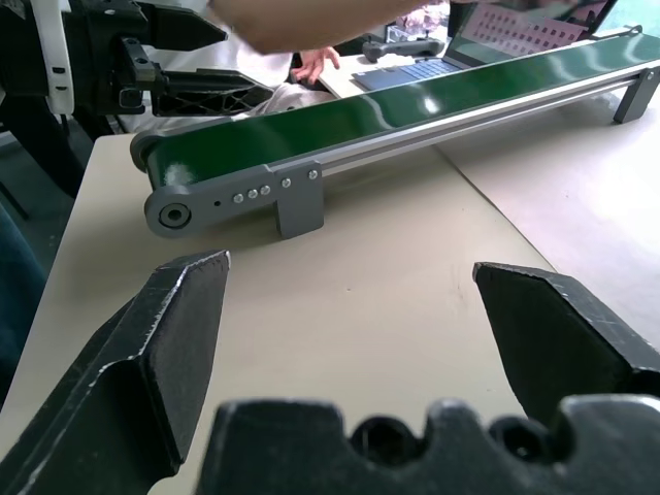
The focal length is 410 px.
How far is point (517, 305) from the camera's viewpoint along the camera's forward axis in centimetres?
8.5

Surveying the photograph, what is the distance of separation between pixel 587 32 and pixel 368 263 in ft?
1.587

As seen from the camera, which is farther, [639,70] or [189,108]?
[639,70]

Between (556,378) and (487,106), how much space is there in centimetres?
31.9

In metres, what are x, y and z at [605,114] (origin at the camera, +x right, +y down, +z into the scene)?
(0.365, -0.174, 0.526)

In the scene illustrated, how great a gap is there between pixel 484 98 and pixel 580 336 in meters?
0.322

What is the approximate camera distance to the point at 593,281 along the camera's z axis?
0.313m

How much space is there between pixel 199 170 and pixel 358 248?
142 mm

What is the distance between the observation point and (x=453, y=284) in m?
0.315

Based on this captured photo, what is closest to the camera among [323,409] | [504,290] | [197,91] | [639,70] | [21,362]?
[323,409]

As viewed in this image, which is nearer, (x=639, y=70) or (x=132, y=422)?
(x=132, y=422)

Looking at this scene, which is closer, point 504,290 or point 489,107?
point 504,290

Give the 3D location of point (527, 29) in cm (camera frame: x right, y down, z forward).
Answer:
(31.8, -34.6, 63.6)

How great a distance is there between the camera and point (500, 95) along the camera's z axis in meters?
0.345

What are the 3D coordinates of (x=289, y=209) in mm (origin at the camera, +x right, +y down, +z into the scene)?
(-30, -31, 333)

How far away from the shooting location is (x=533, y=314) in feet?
0.259

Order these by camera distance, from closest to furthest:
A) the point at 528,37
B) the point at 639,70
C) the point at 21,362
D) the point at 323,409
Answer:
the point at 323,409 → the point at 21,362 → the point at 639,70 → the point at 528,37

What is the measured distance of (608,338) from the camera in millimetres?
62

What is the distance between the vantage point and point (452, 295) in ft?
1.006

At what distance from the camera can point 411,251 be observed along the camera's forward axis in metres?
0.343

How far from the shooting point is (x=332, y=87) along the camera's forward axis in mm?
717

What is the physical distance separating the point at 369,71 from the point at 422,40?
0.145m

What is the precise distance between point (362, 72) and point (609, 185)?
0.483m
